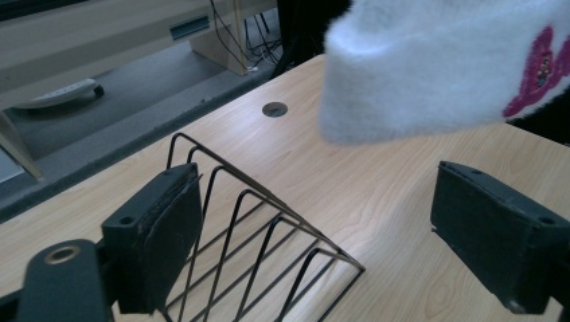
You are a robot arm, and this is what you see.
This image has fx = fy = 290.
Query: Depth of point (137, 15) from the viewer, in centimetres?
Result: 120.7 centimetres
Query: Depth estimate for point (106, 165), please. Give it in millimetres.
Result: 1272 millimetres
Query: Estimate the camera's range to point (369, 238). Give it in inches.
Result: 14.3 inches
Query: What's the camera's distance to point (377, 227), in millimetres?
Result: 374 millimetres
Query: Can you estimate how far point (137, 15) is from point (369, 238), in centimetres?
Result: 131.2 centimetres
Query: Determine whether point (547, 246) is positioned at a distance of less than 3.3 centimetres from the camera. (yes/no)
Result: no
